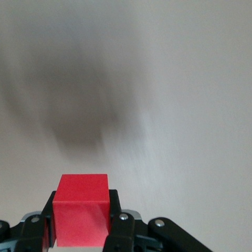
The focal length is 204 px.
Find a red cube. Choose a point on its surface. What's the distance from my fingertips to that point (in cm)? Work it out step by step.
Where the fingertips would meet: at (84, 200), depth ≈ 16.4 cm
Red cube: at (81, 216), depth ≈ 12.5 cm
Ahead = object depth - fingertip depth = 12.5 - 16.4 = -3.9 cm
Right of the fingertips ≈ 0.1 cm
Down from the fingertips ≈ -0.4 cm
Total distance = √(ahead² + right² + down²) = √((-3.9)² + 0.1² + (-0.4)²) = 3.9 cm
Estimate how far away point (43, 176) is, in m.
0.240
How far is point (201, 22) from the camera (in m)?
0.201
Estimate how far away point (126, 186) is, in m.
0.235
